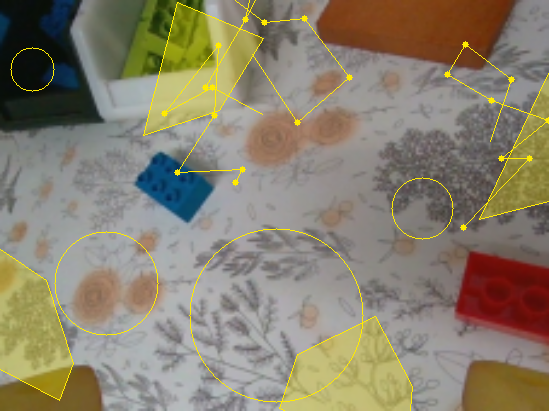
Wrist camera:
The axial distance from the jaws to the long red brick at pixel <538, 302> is 9 centimeters.
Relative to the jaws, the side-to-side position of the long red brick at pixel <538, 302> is 12 centimeters right.
